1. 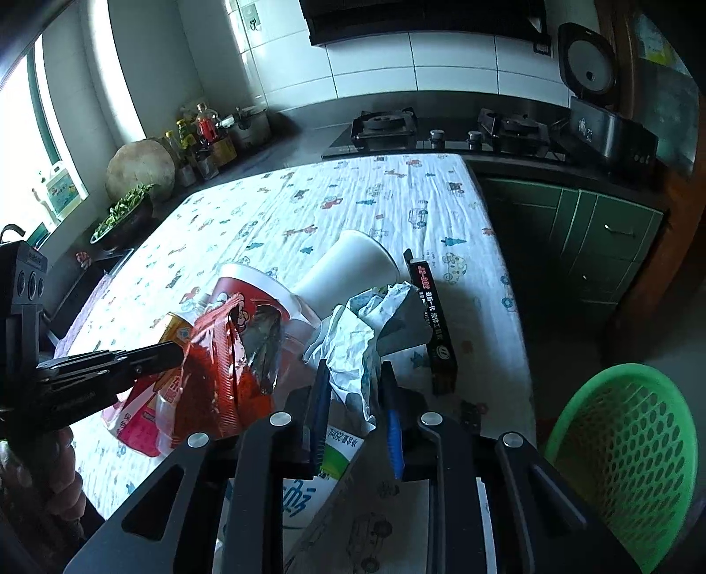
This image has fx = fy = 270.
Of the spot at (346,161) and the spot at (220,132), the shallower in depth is the spot at (346,161).
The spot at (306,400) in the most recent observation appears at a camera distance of 9.0 cm.
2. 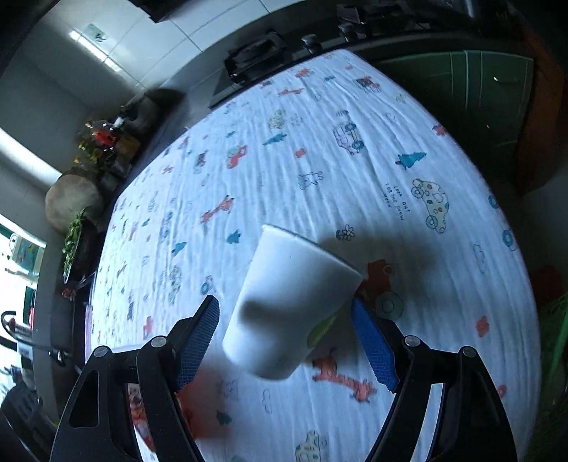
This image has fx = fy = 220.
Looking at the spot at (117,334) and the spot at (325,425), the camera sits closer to the spot at (325,425).
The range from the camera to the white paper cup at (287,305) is 11.2 cm.
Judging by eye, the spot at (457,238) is 12.4 cm from the camera.
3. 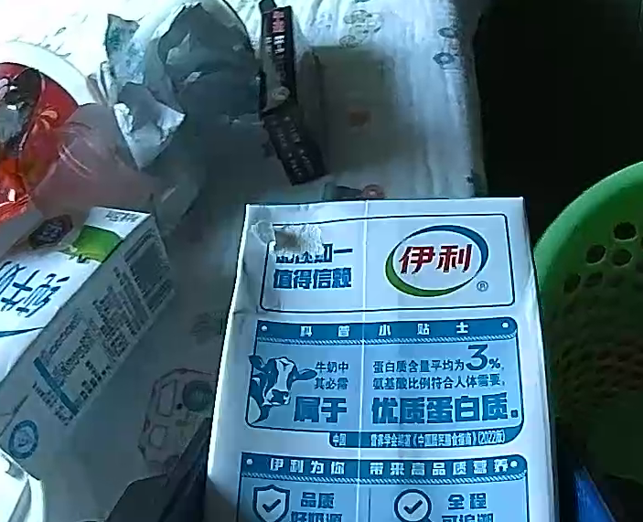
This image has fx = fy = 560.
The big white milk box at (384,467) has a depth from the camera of 9.5 cm.
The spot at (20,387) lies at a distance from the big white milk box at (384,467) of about 13.7 cm.
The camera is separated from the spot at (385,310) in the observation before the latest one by 13.5 cm.
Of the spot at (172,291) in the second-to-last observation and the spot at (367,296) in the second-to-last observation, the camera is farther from the spot at (172,291) in the second-to-last observation.
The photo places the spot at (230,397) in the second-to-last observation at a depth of 16.0 cm.
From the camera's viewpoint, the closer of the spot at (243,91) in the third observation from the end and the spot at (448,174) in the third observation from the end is the spot at (448,174) in the third observation from the end.
